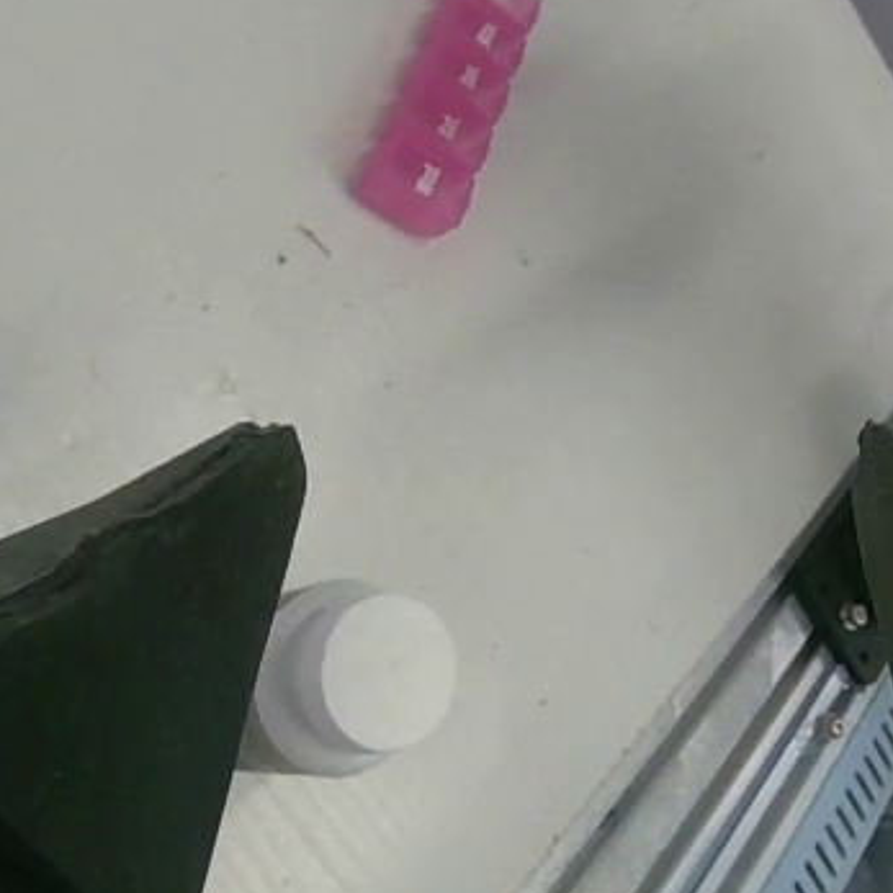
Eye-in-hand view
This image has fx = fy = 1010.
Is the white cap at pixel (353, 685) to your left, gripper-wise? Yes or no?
Yes.

